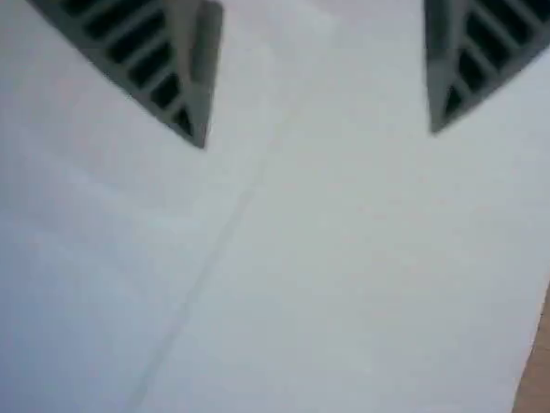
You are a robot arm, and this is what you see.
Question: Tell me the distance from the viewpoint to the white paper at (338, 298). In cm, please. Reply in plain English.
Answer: The picture puts the white paper at (338, 298) at a depth of 22.1 centimeters.

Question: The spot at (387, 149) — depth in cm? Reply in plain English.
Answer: Measured from the camera, the spot at (387, 149) is 22.4 centimeters away.

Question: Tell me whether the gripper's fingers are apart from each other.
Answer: Yes, they're apart.

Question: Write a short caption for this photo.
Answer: Open gripper above a plain white surface

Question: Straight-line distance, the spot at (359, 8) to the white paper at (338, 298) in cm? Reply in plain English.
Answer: In the real scene, the spot at (359, 8) and the white paper at (338, 298) are separated by 15.4 centimeters, point to point.

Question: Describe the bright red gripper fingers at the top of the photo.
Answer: The gripper fingers are grey rather than red, with pointed tips and dark slots between their ribs.

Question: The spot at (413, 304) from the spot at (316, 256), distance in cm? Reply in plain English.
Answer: As the crow flies, the spot at (413, 304) to the spot at (316, 256) is 5.4 centimeters.

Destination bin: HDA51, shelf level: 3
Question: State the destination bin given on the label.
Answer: The destination bin is HDA51.

